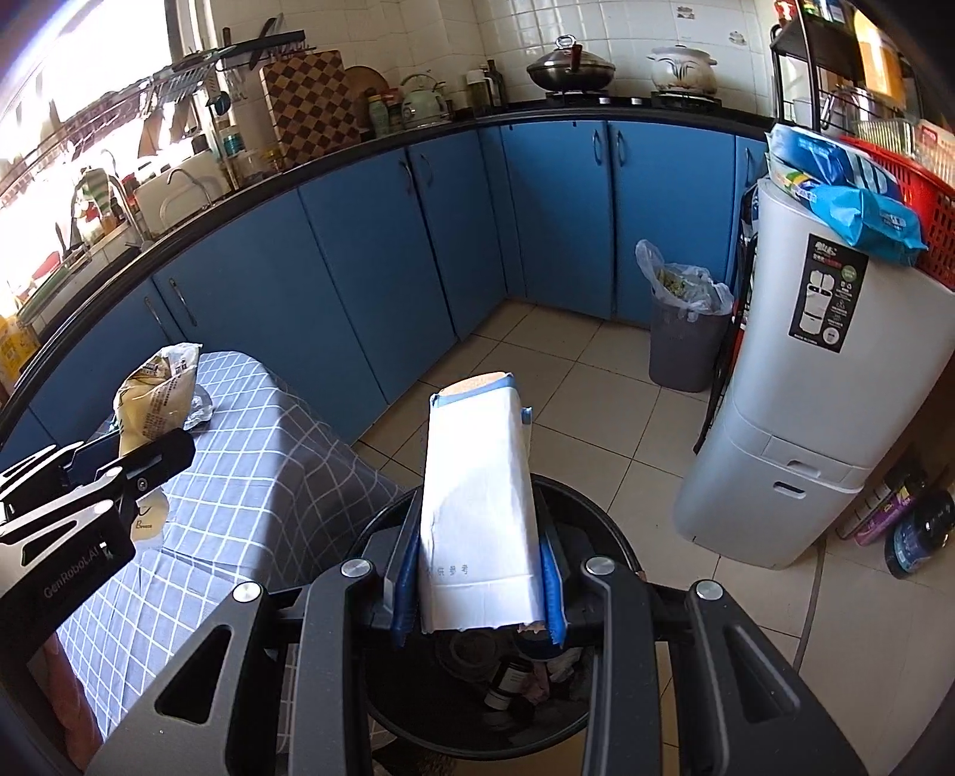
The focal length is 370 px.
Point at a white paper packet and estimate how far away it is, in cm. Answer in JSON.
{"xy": [478, 502], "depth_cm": 9.7}
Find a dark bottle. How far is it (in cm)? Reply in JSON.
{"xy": [508, 687], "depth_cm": 31.8}
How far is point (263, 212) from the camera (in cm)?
59.9
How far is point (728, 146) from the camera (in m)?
0.61
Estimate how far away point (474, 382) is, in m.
0.13
